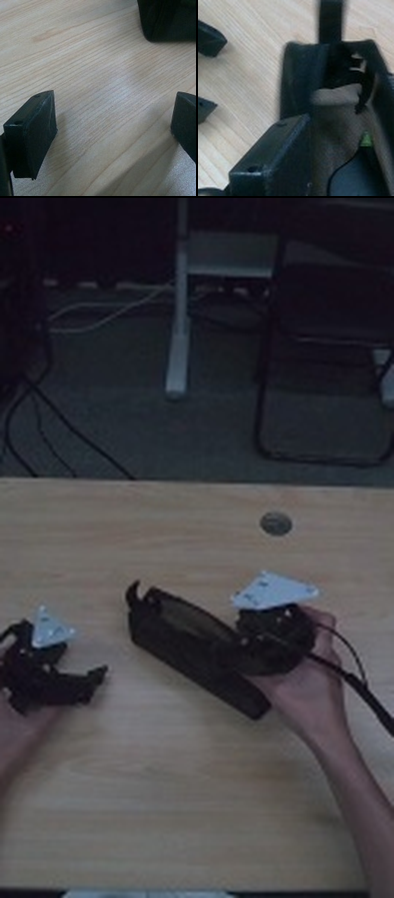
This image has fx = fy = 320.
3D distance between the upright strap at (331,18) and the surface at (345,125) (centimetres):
8.0
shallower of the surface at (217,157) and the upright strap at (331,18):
upright strap at (331,18)
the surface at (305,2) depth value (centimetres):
34.5
